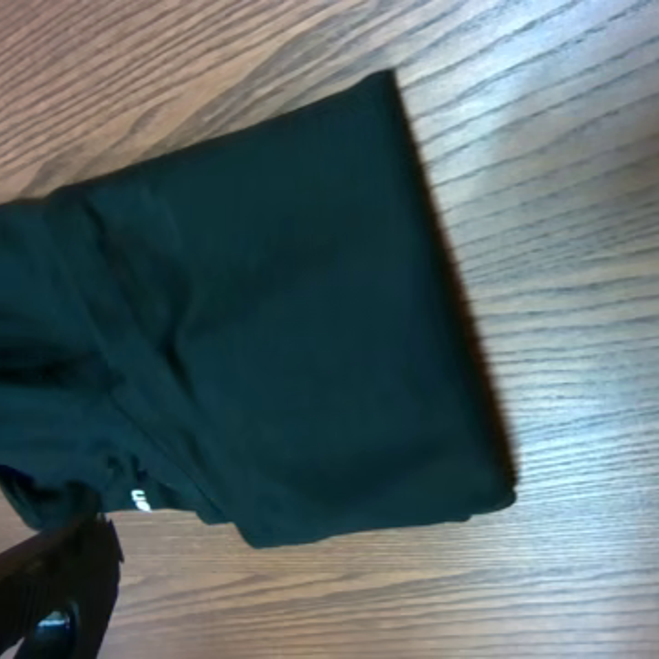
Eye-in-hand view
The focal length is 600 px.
<question>How far would my fingertips travel in a straight line to get to the black fabric at (171, 332)?
A) 114mm B) 248mm</question>
<answer>B)</answer>
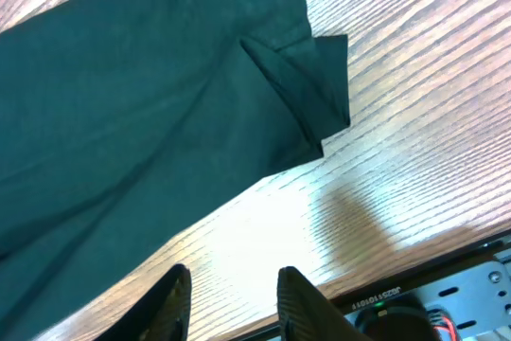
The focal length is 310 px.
<question>How far would my fingertips travel in a straight line to get to the dark fabric at (132, 105)?
A) 97mm B) 876mm C) 421mm D) 202mm</question>
<answer>D)</answer>
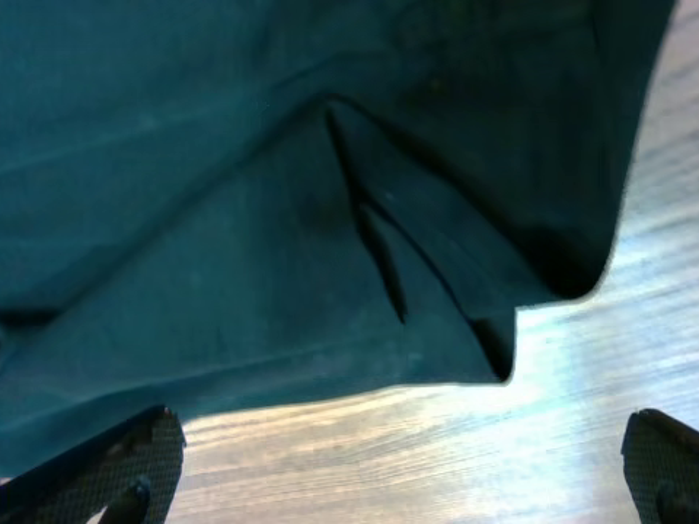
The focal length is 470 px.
<question>How far would my fingertips travel in a straight line to get to the dark fabric at (275, 187)?
A) 67mm B) 94mm C) 48mm</question>
<answer>B)</answer>
